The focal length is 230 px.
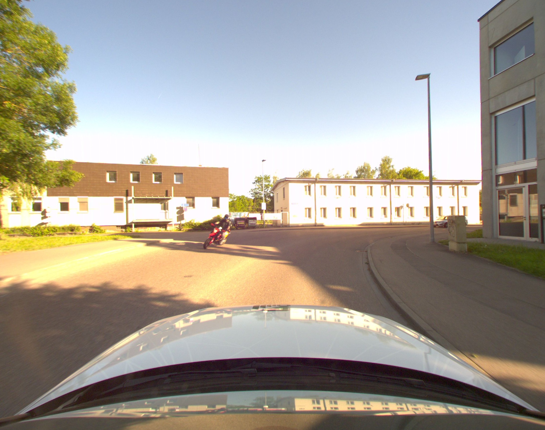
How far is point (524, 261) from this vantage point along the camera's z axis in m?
6.32

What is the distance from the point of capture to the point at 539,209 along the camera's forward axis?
974 cm

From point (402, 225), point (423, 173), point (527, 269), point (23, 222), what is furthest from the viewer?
point (423, 173)

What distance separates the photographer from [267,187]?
6965 centimetres

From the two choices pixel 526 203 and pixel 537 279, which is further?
pixel 526 203

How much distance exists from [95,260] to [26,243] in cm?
771

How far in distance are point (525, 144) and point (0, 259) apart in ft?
77.9

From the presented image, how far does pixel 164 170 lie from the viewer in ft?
87.8

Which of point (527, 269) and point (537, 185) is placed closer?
point (527, 269)

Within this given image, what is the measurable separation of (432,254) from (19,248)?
695 inches

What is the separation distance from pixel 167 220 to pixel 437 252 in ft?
81.1

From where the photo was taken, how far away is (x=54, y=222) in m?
23.7

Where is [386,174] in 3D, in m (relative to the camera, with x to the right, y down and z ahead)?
(33.94, -11.97, 70.01)

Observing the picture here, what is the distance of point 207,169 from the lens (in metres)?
28.1

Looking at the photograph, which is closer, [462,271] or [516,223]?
[462,271]

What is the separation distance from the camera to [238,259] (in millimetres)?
8260

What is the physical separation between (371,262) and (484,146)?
33.5ft

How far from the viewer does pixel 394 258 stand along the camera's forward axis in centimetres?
823

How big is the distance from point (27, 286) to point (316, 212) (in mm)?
29240

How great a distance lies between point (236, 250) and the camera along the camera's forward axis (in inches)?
420

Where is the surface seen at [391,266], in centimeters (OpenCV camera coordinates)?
(354, 152, 699)

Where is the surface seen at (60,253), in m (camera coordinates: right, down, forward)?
(-8.03, 1.45, 8.67)

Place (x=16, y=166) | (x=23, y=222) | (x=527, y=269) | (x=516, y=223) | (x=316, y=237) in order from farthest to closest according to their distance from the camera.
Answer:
(x=23, y=222), (x=316, y=237), (x=516, y=223), (x=16, y=166), (x=527, y=269)
